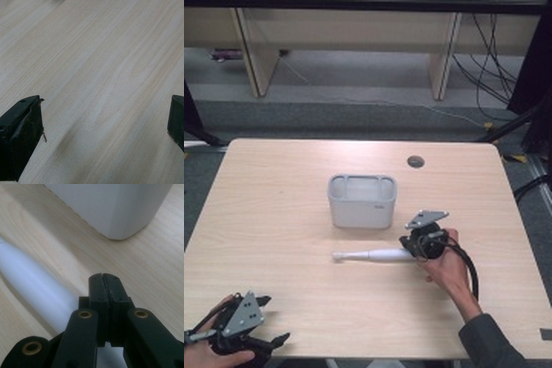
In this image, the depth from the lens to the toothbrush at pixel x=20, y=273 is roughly 12.7 cm.
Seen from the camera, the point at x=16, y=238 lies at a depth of 15.0 cm.
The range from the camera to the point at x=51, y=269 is 14.0 cm.
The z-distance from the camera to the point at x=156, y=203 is 14.0 cm.
